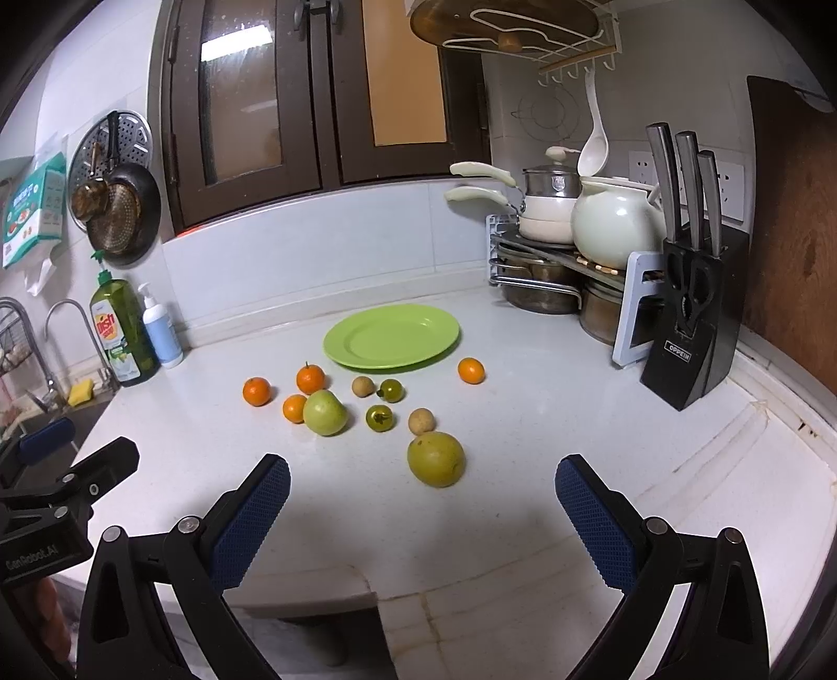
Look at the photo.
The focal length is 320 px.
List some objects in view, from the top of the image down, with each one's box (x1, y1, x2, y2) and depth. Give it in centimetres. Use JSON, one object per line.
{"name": "white ladle", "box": [578, 68, 609, 177], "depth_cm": 41.2}
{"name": "white ceramic pot", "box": [571, 177, 665, 270], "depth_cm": 33.9}
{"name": "white ceramic pot", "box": [521, 195, 577, 222], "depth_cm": 49.5}
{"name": "white ceramic pot", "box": [519, 216, 573, 245], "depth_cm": 49.5}
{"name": "green oval plate", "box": [323, 304, 460, 370], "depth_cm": 53.3}
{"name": "small orange fruit", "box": [458, 357, 485, 384], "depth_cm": 39.7}
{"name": "small orange fruit", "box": [296, 363, 325, 395], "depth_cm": 40.0}
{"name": "small orange fruit", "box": [243, 377, 271, 406], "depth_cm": 38.7}
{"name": "small green tomato", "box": [377, 379, 404, 403], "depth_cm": 37.8}
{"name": "green apple", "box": [303, 390, 348, 436], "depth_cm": 32.3}
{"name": "small orange fruit", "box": [282, 394, 307, 424], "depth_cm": 35.3}
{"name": "small green tomato", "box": [366, 405, 394, 433], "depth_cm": 33.6}
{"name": "yellow-green round fruit", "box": [408, 432, 466, 488], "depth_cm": 25.5}

